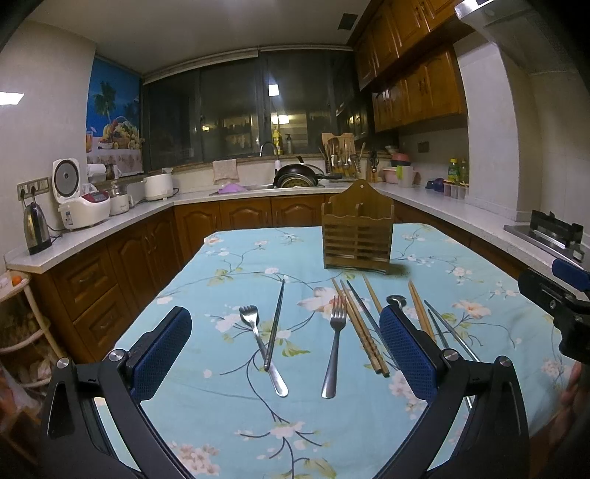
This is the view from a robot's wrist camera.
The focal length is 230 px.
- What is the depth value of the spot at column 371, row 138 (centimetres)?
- 193.3 centimetres, roughly.
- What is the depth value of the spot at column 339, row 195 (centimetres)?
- 48.6 centimetres, roughly.
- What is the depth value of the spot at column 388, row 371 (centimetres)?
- 21.0 centimetres, roughly.
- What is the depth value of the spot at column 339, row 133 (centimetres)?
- 195.0 centimetres, roughly.
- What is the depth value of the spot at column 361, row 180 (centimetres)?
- 45.9 centimetres, roughly.
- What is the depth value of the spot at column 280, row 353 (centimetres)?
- 25.9 centimetres, roughly.
